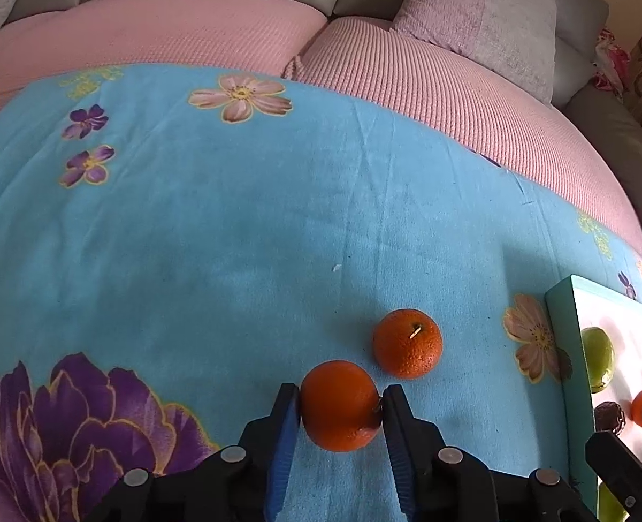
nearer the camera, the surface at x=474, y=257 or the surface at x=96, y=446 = surface at x=96, y=446
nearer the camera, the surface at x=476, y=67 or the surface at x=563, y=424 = surface at x=563, y=424
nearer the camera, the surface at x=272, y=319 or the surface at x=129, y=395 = surface at x=129, y=395
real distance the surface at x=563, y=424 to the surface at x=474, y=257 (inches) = 5.6
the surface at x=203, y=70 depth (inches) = 10.6
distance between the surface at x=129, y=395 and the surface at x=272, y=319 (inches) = 3.1
